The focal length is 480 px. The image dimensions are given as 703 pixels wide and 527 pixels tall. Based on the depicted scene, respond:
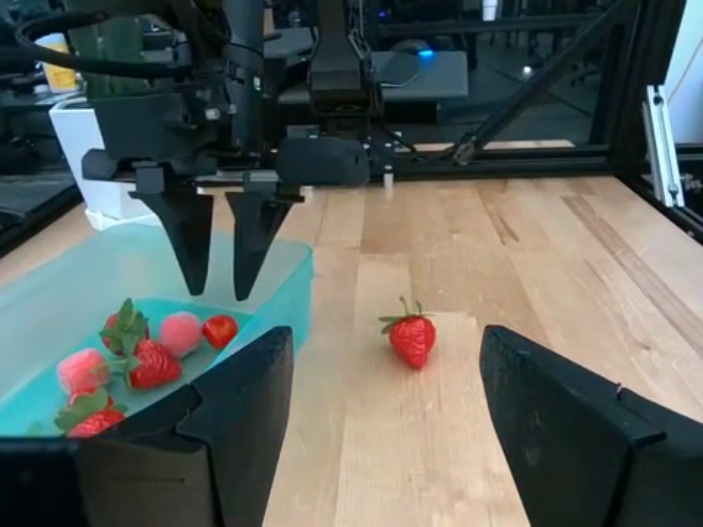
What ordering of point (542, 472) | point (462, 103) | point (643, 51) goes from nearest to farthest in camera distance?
point (542, 472)
point (643, 51)
point (462, 103)

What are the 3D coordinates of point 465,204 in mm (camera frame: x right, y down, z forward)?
(138, -72, 579)

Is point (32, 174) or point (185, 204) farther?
point (32, 174)

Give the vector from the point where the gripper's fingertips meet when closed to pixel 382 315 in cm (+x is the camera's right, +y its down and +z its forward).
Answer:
(1.6, 2.2, 27.5)

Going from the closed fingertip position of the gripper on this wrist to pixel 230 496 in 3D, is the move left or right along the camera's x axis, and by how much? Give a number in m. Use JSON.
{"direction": "left", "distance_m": 0.026}

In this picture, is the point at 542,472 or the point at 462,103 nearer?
the point at 542,472

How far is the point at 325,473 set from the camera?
25.6 cm

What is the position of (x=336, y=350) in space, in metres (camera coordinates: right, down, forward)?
(-0.011, 0.064, 0.348)

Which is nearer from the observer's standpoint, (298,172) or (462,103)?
(298,172)

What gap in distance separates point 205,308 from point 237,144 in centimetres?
18.8

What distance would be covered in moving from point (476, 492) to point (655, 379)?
0.504 feet

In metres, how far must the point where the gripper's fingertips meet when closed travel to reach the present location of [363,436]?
0.19

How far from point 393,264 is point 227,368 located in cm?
38.1

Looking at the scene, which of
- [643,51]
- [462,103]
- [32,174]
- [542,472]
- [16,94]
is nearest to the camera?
[542,472]

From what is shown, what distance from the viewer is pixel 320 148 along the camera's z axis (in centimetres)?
26.6

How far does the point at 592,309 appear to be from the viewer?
37.8 cm

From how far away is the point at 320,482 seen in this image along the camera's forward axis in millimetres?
252

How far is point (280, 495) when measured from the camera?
0.807 feet

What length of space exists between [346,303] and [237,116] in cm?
19.4

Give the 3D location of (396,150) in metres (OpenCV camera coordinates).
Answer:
(0.063, -0.161, 0.674)

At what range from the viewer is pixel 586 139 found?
2.262ft

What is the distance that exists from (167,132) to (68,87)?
2090 mm

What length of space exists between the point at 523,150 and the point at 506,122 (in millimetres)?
78

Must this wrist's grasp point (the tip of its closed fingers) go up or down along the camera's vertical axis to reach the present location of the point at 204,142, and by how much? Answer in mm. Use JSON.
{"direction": "up", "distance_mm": 84}

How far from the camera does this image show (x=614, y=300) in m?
0.39

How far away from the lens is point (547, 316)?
14.68 inches

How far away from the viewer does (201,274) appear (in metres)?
0.32
